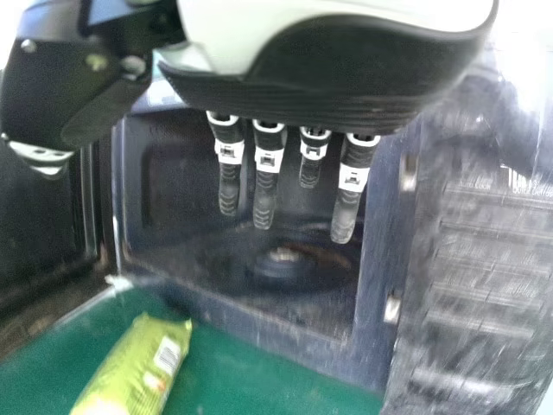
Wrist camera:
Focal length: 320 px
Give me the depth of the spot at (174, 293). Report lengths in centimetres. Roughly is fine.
about 31 centimetres
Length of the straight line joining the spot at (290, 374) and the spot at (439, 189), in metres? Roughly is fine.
about 0.18 metres
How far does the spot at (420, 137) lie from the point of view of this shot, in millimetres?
about 177 millimetres
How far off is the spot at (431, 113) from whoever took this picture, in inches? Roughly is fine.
about 7 inches
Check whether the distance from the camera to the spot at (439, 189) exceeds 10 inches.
no
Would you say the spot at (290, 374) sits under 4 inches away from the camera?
no
